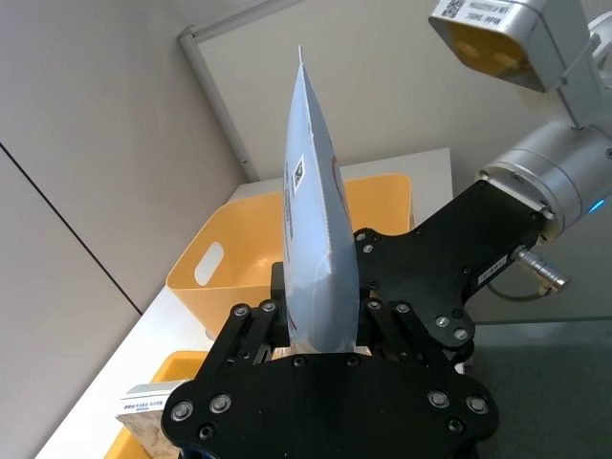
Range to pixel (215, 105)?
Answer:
87.1 cm
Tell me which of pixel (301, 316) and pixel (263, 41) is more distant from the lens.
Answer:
pixel (263, 41)
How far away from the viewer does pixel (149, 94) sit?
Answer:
70.7 cm
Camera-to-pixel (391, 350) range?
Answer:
13.6 cm
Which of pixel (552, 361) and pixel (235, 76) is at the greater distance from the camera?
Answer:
pixel (552, 361)
